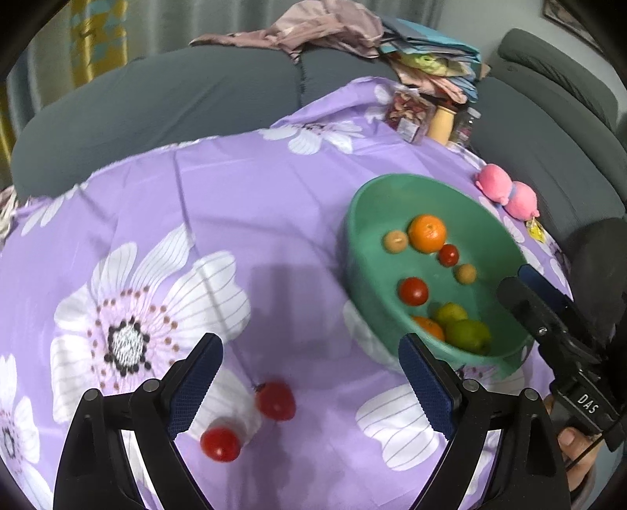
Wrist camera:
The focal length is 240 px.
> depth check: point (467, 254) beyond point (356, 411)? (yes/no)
Yes
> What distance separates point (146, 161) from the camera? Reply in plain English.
The estimated depth of point (146, 161) from the camera is 33.4 cm.
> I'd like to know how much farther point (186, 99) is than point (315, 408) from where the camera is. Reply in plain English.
With point (315, 408) set to zero depth, point (186, 99) sits at 18.7 cm.
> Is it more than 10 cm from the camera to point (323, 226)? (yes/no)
Yes
